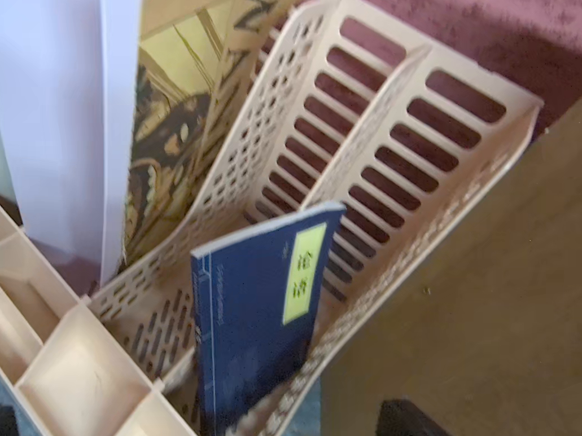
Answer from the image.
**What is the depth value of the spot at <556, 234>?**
23.1 cm

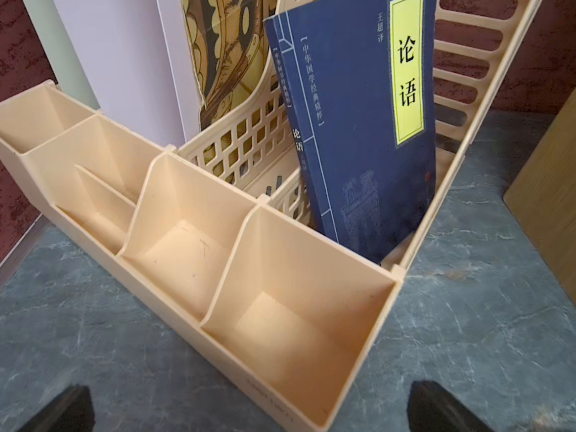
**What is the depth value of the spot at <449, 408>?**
8.5 cm

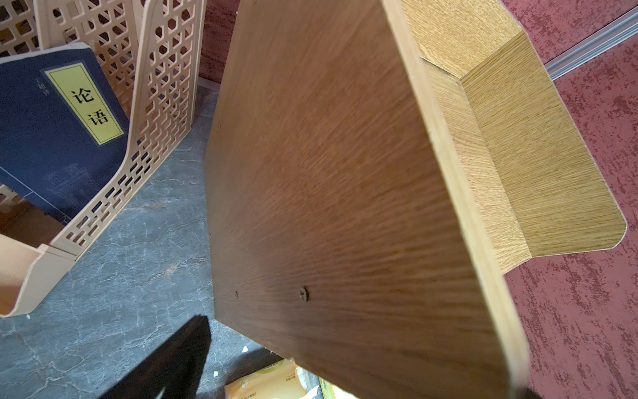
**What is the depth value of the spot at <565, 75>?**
55.0 cm

